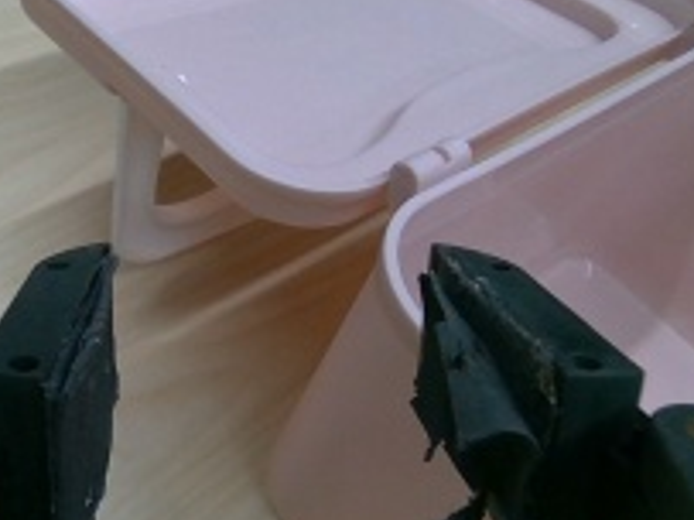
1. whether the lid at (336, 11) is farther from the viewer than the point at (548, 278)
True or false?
False
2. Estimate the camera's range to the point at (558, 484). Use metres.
About 0.080 m
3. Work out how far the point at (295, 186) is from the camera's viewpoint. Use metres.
About 0.174 m
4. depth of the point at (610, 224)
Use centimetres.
About 34.7 cm
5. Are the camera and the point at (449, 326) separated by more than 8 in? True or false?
False
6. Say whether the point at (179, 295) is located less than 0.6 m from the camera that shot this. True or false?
True
